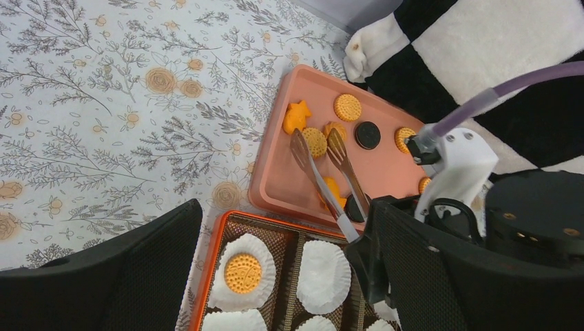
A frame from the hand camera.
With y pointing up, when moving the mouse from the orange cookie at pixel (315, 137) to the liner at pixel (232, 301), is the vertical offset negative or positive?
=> negative
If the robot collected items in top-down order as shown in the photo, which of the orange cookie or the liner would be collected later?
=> the liner
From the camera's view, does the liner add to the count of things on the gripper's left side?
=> yes
